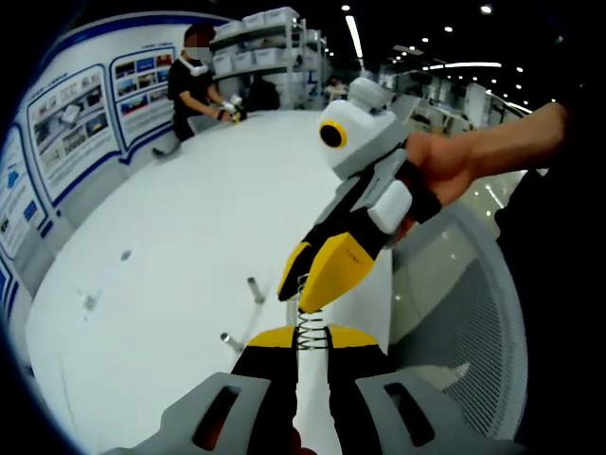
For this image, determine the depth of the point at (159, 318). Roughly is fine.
257 millimetres.

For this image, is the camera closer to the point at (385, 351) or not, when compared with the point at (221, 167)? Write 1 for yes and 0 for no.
1

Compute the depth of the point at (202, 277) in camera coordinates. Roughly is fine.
Depth: 327 millimetres.

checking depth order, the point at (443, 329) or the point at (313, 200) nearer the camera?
The point at (443, 329) is closer.

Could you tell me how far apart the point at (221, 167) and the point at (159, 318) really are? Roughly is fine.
About 568 millimetres.

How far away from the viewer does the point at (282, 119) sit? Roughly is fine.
1223 millimetres or so.

